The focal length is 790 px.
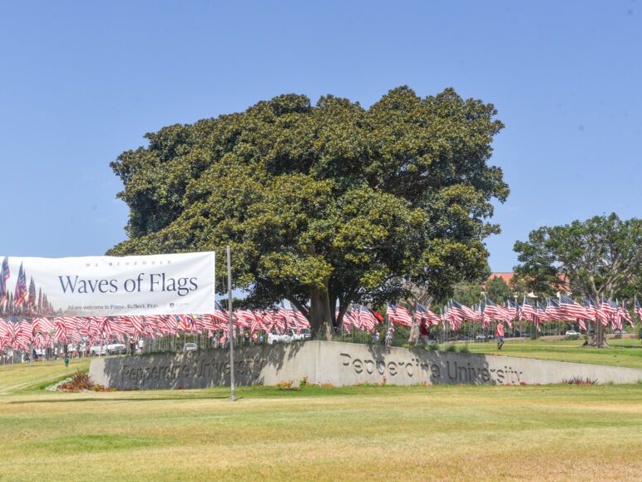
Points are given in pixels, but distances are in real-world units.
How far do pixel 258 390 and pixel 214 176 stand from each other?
11.5 meters

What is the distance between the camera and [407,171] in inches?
1492

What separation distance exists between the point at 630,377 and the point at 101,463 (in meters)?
34.2

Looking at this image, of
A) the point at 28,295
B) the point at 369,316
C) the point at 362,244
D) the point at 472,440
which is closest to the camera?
the point at 472,440

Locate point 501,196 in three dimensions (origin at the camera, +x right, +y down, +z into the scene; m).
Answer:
(9.42, -2.31, 41.55)

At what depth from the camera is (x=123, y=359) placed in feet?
142

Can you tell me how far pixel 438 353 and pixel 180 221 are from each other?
1389 cm

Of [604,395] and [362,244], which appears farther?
[362,244]

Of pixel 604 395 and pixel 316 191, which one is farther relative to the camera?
pixel 316 191

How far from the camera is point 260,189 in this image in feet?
116

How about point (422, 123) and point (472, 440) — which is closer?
point (472, 440)

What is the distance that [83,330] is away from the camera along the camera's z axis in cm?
7527

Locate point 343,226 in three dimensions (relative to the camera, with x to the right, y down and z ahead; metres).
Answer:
(0.96, -0.60, 33.47)

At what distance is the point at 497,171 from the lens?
41.9 metres

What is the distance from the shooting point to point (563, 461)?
1106 cm

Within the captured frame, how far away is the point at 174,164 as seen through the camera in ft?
142

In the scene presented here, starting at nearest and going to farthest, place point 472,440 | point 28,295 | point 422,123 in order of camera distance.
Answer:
point 472,440, point 28,295, point 422,123

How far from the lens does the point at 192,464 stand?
10.8 meters

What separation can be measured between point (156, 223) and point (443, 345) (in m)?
19.2

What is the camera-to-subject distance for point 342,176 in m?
36.1

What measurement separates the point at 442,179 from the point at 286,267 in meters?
10.8

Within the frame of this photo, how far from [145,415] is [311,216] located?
57.7ft

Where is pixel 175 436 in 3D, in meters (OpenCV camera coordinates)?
(-2.52, 3.38, 13.73)
